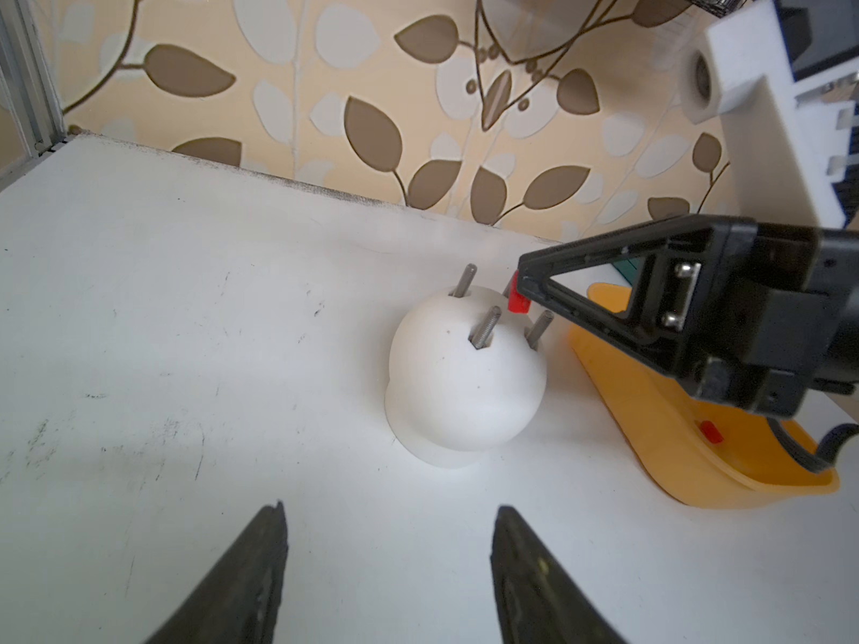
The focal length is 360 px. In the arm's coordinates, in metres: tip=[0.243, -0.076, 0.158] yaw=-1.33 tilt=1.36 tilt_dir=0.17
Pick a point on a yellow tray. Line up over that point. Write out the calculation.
Yellow tray: at (693, 481)
Going straight down, the gripper lands: below the image
Offset right in the image ≈ 0.302 m
Offset up in the image ≈ 0.108 m
Image right, in the arm's axes = (cos(yaw), sin(yaw)) = (cos(-1.33), sin(-1.33)) = (0.238, -0.971)
Image up, in the arm's axes = (-sin(yaw), cos(yaw)) = (0.971, 0.238)
Move = offset right × image right + offset up × image up = 0.302 × (0.238, -0.971) + 0.108 × (0.971, 0.238) = (0.177, -0.268) m
New position = tip + move = (0.243, -0.076) + (0.177, -0.268) = (0.420, -0.344) m
Distance to move = √(0.177² + (-0.268)²) = 0.321 m
Already lined up (within 0.02 m)? 0.321 ≥ 0.02, so no
